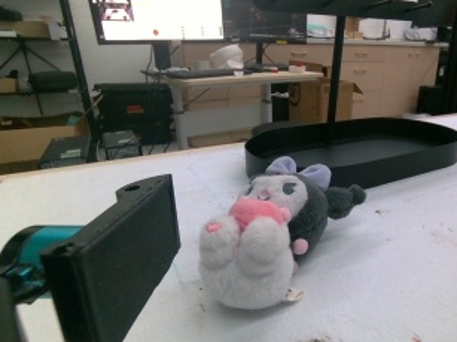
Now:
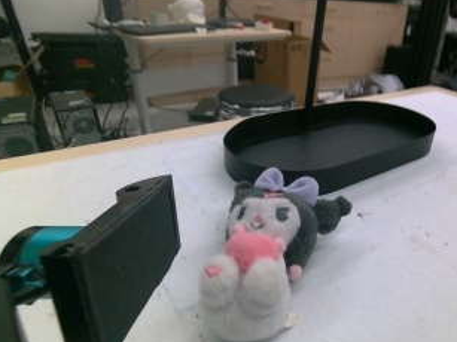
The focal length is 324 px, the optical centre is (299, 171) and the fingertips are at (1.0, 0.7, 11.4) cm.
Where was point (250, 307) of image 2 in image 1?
[247, 264]
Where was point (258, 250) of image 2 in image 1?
[259, 210]
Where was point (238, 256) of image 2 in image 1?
[240, 216]
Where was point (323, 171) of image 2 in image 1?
[341, 170]
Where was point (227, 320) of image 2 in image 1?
[224, 278]
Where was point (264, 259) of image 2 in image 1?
[264, 218]
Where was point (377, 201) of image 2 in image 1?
[397, 201]
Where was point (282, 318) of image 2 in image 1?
[282, 288]
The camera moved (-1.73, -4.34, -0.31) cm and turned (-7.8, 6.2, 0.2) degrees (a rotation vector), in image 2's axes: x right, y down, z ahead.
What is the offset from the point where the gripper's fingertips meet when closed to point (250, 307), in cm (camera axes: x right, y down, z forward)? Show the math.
Same point in image 1: (247, 264)
Lens distortion: small
Without the rotation = (247, 264) rotated by (7.8, -6.2, -0.2) degrees = (213, 220)
Parallax in y = 220 − 307 = -87 px
Pixels from centre = 220 − 171 = 49 px
Depth = (focal length × move down − pixels from centre × move ahead) / parallax = (324 × (-4.34) − 49 × (-0.31)) / (-87) = (-1406.16 − (-15.19)) / (-87) = -1390.97 / (-87) = 16.0 cm
Right of the camera = (x − centre x) × depth / focal length = (250 − 299) × 16.0 / 324 = -2.4 cm
Down from the camera = (y − centre y) × depth / focal length = (307 − 171) × 16.0 / 324 = 6.7 cm
From the fingertips = (right, down, depth) − fingertips = (-2.4, 6.7, 16.0) − (1.0, 0.7, 11.4) = (-3.4, 6.0, 4.6) cm
If I closed now, would that point be between the fingertips? no
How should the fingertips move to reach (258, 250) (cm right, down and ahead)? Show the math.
Same point in image 1: (259, 210)
Lens distortion: small
Without the rotation = (259, 210) rotated by (7.8, -6.2, -0.2) degrees = (223, 166)
Parallax in y = 166 − 250 = -84 px
Pixels from centre = 166 − 171 = -5 px
Depth = (focal length × move down − pixels from centre × move ahead) / parallax = (324 × (-4.34) − (-5) × (-0.31)) / (-84) = (-1406.16 − 1.55) / (-84) = -1407.71 / (-84) = 16.8 cm
Right of the camera = (x − centre x) × depth / focal length = (258 − 299) × 16.8 / 324 = -2.1 cm
Down from the camera = (y − centre y) × depth / focal length = (250 − 171) × 16.8 / 324 = 4.1 cm
From the fingertips = (right, down, depth) − fingertips = (-2.1, 4.1, 16.8) − (1.0, 0.7, 11.4) = (-3.1, 3.4, 5.4) cm
If I closed now, would that point be between the fingertips? no
